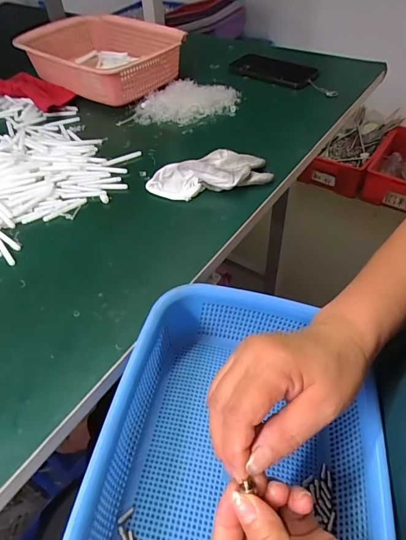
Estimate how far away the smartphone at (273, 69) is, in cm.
68.5
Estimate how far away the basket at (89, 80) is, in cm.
70.0
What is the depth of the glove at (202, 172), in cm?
47.4
